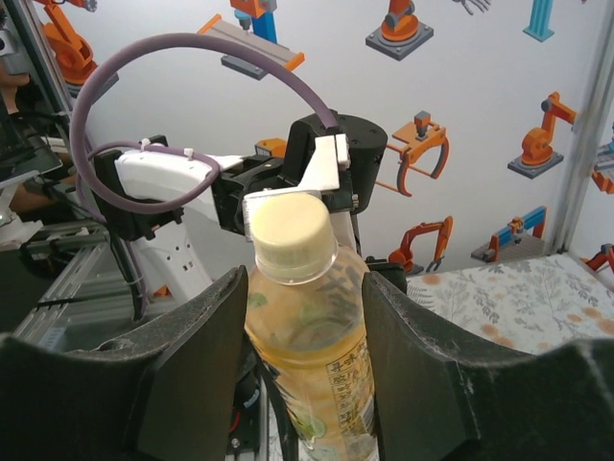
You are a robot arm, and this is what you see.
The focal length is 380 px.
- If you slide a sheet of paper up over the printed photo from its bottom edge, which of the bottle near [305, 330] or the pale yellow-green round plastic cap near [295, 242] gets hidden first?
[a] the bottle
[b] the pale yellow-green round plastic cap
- [a] the bottle
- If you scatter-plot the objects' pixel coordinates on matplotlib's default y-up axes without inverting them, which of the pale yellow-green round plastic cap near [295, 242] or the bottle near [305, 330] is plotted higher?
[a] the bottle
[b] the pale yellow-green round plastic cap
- [a] the bottle
